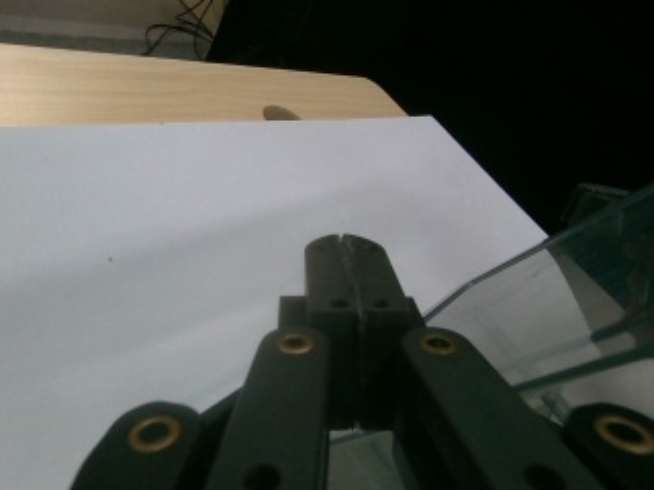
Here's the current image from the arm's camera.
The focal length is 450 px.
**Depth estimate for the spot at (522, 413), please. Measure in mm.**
57 mm

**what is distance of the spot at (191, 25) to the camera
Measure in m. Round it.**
1.84 m

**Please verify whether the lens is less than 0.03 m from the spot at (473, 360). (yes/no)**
no

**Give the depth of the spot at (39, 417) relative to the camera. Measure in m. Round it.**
0.15 m

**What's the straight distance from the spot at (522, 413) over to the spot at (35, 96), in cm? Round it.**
31 cm

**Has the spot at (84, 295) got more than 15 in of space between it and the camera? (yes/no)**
no

